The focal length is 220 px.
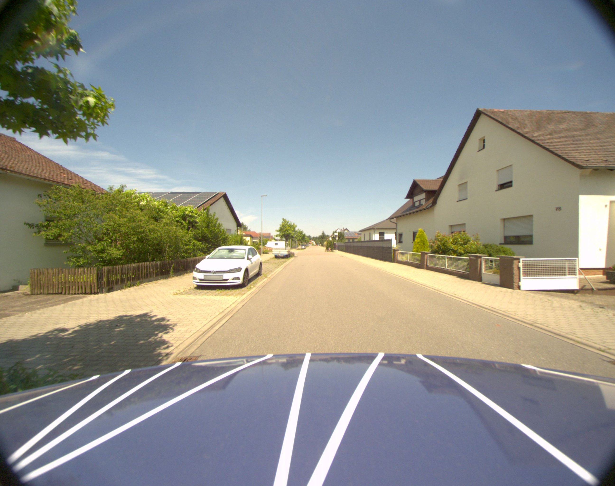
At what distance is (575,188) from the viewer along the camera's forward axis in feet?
27.1

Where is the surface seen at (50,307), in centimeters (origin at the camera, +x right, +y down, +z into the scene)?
(-669, 161, 559)

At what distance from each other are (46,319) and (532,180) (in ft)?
56.7

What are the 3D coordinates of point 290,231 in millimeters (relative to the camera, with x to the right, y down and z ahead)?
(-2151, -1724, 25737)

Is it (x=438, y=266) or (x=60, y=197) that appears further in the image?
(x=438, y=266)

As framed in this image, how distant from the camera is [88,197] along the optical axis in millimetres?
7160

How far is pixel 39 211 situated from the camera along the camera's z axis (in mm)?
7197

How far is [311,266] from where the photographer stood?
14739mm

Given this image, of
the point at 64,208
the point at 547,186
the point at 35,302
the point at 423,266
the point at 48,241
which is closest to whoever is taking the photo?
the point at 35,302

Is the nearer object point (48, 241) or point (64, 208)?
point (64, 208)

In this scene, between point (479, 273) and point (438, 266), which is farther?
point (438, 266)

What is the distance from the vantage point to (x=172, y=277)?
9.67 metres

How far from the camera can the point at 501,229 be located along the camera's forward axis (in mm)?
11388

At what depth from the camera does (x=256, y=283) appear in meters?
9.03

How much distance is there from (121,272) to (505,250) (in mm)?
15121

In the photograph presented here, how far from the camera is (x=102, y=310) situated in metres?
5.42

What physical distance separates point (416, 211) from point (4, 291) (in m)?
23.5

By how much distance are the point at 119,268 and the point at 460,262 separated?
14.7 m

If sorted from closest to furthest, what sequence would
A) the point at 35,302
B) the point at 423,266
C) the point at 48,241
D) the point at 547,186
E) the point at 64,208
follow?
1. the point at 35,302
2. the point at 64,208
3. the point at 48,241
4. the point at 547,186
5. the point at 423,266

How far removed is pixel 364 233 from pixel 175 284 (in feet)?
136

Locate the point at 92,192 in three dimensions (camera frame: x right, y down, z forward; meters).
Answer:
(-8.85, -2.16, 8.85)

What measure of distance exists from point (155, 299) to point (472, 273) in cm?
1117

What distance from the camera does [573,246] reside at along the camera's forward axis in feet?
27.4
